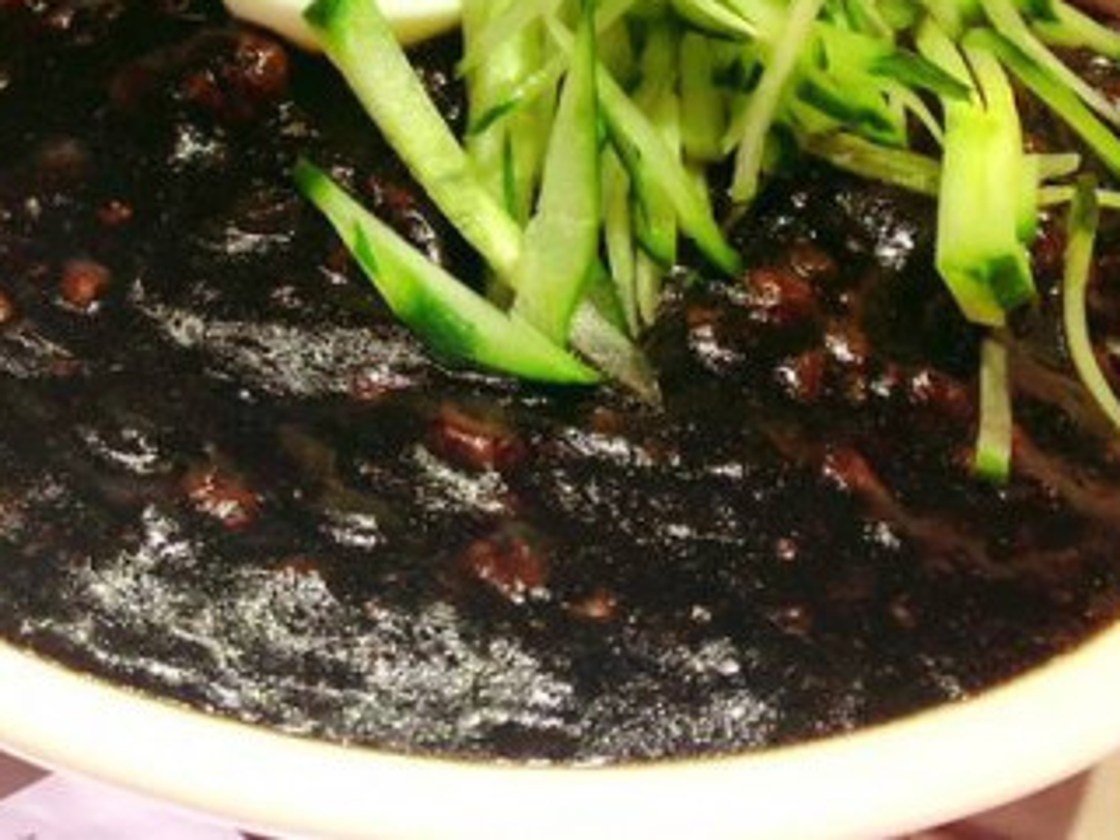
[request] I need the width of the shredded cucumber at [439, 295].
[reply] 0.8 centimetres
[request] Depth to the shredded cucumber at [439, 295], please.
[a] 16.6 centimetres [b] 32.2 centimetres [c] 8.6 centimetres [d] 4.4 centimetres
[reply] [b] 32.2 centimetres
